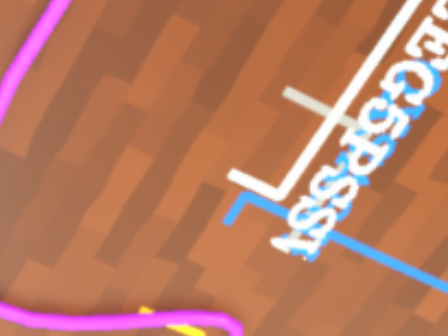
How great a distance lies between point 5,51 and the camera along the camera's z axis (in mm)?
244

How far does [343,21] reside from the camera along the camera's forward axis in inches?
10.41

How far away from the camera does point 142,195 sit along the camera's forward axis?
0.274 metres

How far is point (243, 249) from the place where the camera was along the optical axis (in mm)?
291

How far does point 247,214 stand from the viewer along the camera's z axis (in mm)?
285

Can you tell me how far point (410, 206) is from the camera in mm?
297

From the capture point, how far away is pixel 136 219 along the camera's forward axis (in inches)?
10.91

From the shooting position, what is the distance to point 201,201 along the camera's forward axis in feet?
0.917

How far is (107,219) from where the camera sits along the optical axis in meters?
0.275
